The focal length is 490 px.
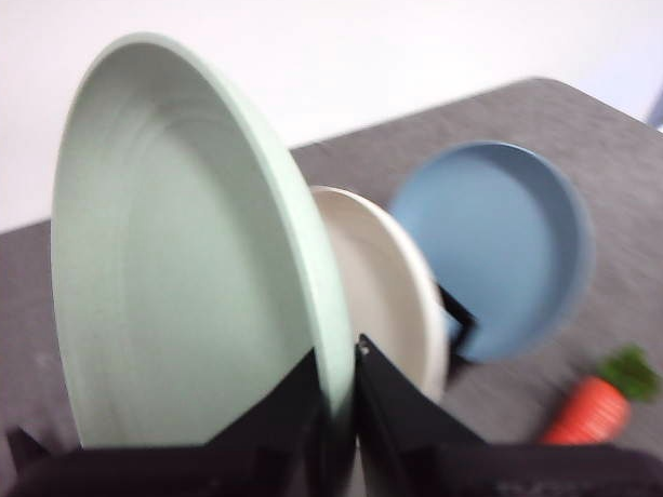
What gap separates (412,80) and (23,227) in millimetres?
605

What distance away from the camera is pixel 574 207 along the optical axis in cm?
39.1

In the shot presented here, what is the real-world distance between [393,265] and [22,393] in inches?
13.96

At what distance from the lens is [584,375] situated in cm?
48.7

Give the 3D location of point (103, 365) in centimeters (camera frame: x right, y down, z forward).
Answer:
(-9.9, 5.1, 21.7)

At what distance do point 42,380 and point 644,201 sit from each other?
78.6cm

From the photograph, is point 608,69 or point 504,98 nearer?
point 504,98

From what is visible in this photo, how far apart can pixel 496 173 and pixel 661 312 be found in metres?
0.286

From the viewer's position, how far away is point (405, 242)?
0.294 metres

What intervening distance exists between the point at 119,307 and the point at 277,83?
1.713 feet

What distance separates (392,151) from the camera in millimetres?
773

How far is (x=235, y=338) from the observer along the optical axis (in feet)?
0.551

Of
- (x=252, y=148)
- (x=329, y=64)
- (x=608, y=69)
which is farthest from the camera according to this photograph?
(x=608, y=69)

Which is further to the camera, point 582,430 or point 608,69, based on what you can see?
point 608,69

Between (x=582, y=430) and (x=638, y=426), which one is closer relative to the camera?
(x=582, y=430)

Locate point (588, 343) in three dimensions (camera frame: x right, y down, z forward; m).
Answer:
(0.273, 0.101, 0.517)

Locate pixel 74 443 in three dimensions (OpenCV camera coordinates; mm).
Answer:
(-212, 161, 411)

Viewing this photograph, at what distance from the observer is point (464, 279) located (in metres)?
0.479

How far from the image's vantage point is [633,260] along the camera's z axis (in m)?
0.614

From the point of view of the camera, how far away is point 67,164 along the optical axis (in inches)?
7.86

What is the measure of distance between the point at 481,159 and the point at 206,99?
347 millimetres

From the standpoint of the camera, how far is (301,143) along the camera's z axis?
0.764 meters

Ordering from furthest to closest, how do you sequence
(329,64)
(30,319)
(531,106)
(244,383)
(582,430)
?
(531,106), (329,64), (30,319), (582,430), (244,383)
